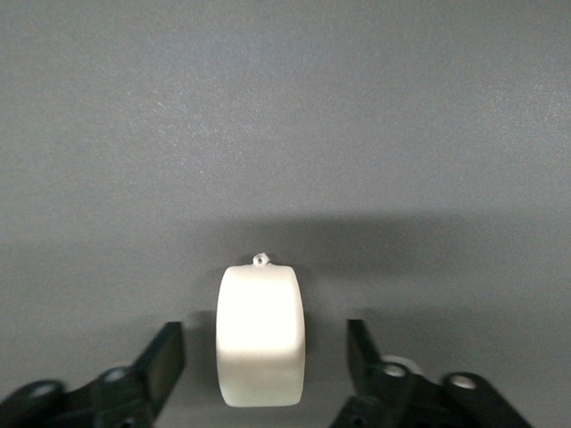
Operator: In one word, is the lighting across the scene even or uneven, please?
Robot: Uneven
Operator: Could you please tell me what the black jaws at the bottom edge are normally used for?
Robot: Gripping and holding objects
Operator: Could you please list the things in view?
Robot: White rounded object, black gripper fingers, grey surface
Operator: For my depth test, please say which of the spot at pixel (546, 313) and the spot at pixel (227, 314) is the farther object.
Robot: The spot at pixel (546, 313).
